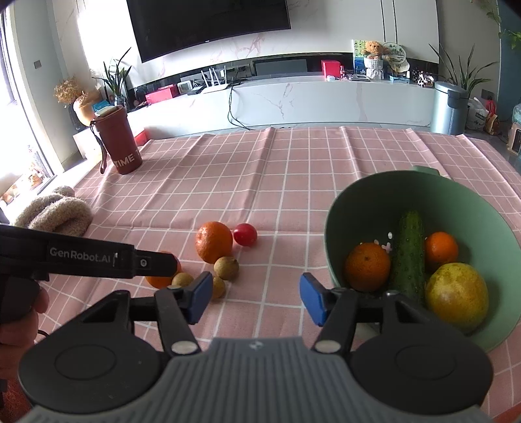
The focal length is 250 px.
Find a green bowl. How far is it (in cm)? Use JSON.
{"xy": [368, 210], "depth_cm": 22.9}
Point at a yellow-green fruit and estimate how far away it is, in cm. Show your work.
Position in the image: (227, 266)
Opposite edges: (214, 268), (239, 268)
Span in the image = 239 − 214 = 25 px
Actual span ≈ 2.5 cm
Depth = focal length × actual span ÷ span in the image = 250 × 2.5 ÷ 25 = 25.0 cm
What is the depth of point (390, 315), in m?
0.069
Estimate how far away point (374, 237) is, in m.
0.246
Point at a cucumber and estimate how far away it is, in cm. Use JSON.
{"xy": [407, 263], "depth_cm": 18.3}
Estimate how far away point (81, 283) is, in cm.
27.2
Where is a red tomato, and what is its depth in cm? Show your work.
Position in the image: (245, 234)
Opposite edges: (245, 223), (245, 246)
Span in the image = 246 − 223 = 23 px
Actual span ≈ 2.6 cm
Depth = focal length × actual span ÷ span in the image = 250 × 2.6 ÷ 23 = 28.3 cm
